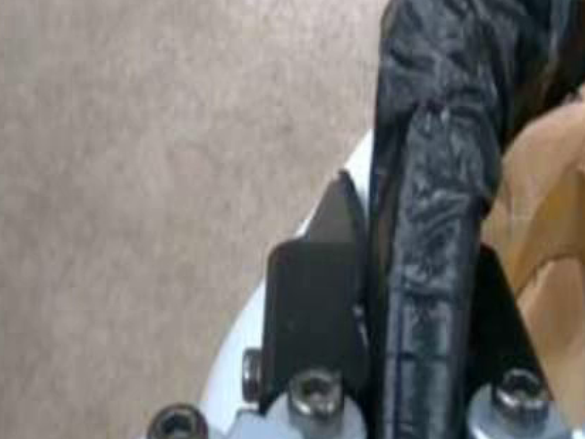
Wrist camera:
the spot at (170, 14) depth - 68 centimeters
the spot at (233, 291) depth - 55 centimeters
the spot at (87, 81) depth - 61 centimeters
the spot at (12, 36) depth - 62 centimeters
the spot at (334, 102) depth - 67 centimeters
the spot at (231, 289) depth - 55 centimeters
